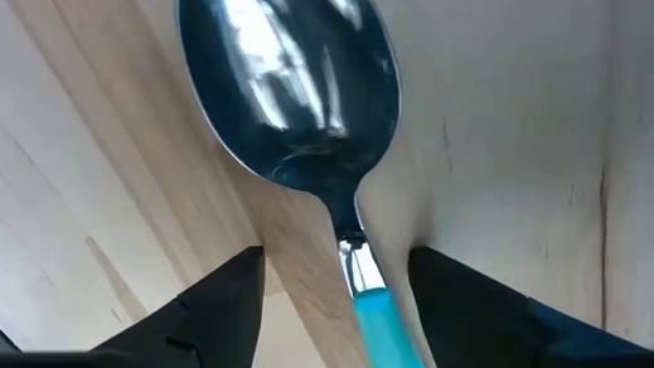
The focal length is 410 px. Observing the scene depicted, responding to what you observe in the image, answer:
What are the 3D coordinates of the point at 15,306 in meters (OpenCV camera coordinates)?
(-0.079, 0.031, 0.099)

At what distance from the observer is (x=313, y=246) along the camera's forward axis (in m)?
0.095

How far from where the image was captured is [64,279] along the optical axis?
3.74 inches

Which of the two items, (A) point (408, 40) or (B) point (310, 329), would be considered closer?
(A) point (408, 40)

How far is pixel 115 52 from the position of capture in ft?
0.243

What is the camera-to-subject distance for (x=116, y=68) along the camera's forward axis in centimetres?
7.5

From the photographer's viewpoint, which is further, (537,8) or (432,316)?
(432,316)

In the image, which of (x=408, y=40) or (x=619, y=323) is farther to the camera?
(x=619, y=323)

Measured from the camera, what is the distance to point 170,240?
92 mm

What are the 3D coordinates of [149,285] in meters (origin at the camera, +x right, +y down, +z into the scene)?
(-0.043, 0.025, 0.097)

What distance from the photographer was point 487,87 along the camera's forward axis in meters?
0.075

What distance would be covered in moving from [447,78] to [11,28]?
0.077 metres

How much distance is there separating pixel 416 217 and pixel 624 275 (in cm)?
5.0

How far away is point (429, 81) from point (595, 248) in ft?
0.176

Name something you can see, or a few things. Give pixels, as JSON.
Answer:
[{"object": "teal-handled spoon", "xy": [301, 87]}]

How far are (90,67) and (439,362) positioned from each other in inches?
3.70

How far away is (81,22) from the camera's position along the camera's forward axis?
7.1 cm

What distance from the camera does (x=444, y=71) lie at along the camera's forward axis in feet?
0.241
